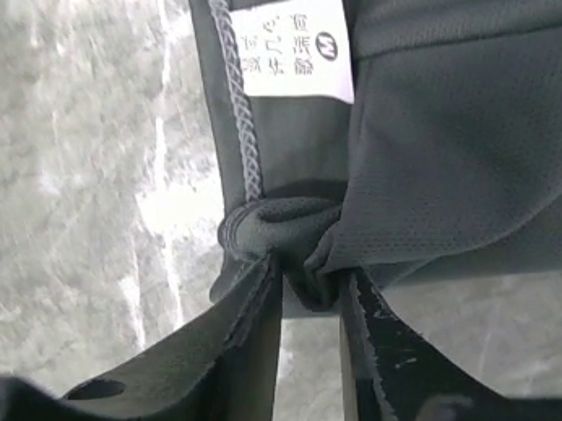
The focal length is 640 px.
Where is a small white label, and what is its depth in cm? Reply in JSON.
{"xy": [293, 41], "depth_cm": 14.8}
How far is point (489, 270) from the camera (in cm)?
16.8
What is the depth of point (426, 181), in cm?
14.6
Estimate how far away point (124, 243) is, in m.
0.180
